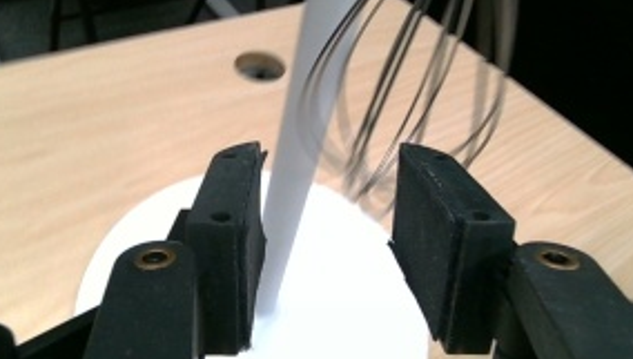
**Question:** Would you say the spot at (408, 293) is behind the spot at (192, 79), depth-wise, from the camera's view? Write 1 for yes and 0 for no.
**Answer:** 0

**Question:** Report the depth value at the spot at (324, 159).
**Answer:** 15.8 in

**Question:** Distance, the spot at (105, 268) to the spot at (324, 159)?
**Answer:** 7.5 in

**Question:** Could you tell me how far apart the spot at (408, 293) and the spot at (70, 105) really are?
**Answer:** 11.8 in

